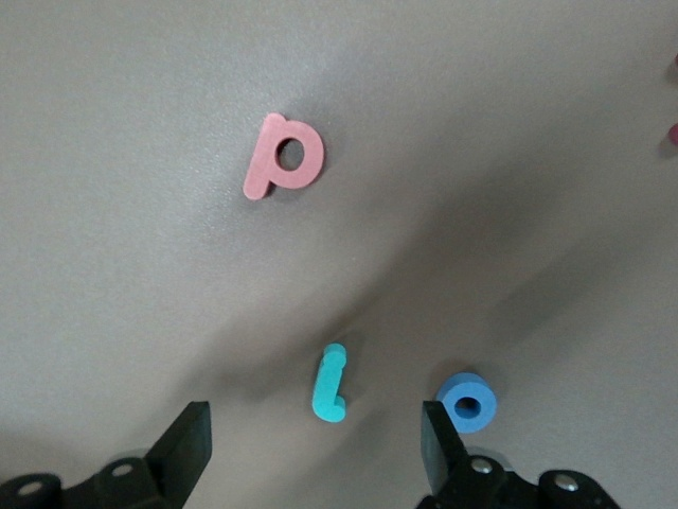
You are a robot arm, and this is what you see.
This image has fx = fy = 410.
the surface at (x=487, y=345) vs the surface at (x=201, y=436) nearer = the surface at (x=201, y=436)
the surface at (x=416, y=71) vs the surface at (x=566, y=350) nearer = the surface at (x=416, y=71)
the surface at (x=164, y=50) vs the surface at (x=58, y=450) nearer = the surface at (x=164, y=50)
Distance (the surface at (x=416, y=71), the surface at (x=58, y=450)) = 22 cm
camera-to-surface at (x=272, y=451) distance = 19 cm
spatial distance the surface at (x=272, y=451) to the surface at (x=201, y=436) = 5 cm
